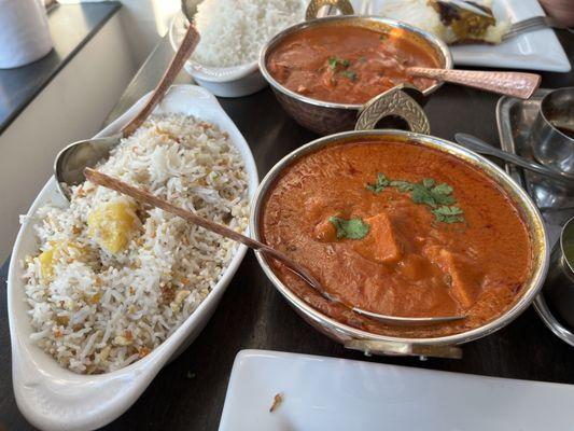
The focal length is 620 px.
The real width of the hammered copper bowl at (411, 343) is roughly 15.4 cm.
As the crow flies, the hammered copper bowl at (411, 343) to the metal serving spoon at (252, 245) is 9.7 cm.
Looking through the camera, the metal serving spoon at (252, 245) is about 32.9 cm away.
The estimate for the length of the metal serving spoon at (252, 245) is 21.5 cm.
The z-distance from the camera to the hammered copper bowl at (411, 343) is 29.5 cm.
